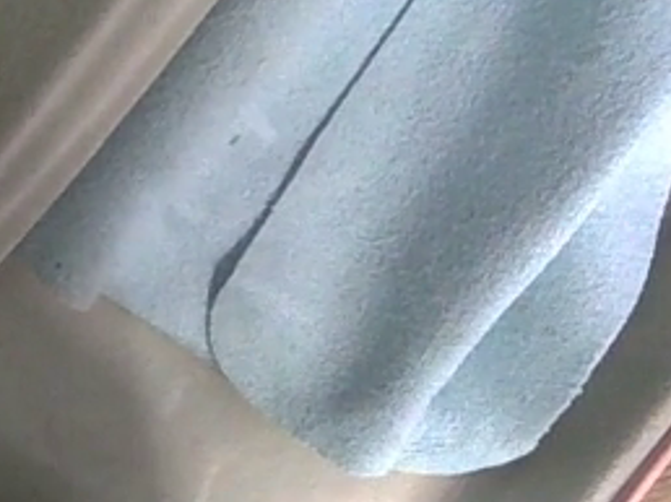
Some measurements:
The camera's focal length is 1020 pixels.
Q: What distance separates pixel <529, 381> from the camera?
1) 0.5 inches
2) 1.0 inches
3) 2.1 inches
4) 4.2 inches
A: 4)
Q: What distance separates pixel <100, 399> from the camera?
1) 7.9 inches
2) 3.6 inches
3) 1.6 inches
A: 2)
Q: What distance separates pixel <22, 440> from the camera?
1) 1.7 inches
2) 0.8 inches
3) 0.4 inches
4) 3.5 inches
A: 4)
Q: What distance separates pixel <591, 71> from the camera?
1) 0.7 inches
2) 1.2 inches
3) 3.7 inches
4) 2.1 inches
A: 3)
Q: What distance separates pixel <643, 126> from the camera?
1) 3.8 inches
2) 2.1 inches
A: 1)
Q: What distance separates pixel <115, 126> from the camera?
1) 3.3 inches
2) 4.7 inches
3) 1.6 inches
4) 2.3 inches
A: 1)
